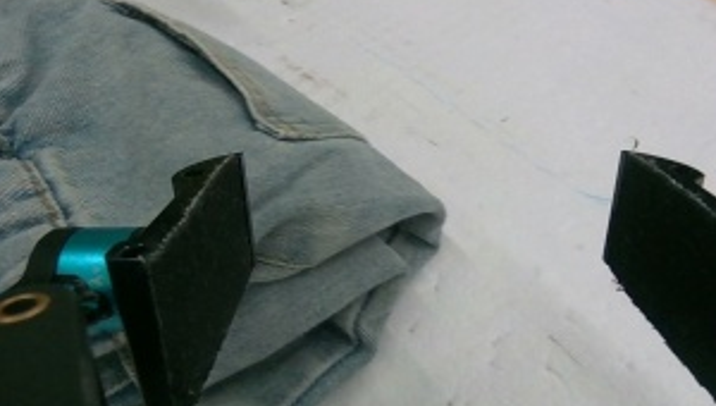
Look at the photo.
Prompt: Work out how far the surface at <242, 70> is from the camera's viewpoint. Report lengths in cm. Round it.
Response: approximately 17 cm

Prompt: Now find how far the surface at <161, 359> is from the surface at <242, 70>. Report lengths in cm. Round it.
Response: approximately 12 cm

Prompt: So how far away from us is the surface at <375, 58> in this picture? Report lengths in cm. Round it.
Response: approximately 28 cm

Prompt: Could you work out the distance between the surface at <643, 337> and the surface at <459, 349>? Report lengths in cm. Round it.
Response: approximately 7 cm

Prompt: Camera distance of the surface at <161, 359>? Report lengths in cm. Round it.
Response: approximately 7 cm

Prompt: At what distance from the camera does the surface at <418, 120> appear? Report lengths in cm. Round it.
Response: approximately 25 cm

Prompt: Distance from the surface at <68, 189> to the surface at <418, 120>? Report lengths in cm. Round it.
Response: approximately 16 cm

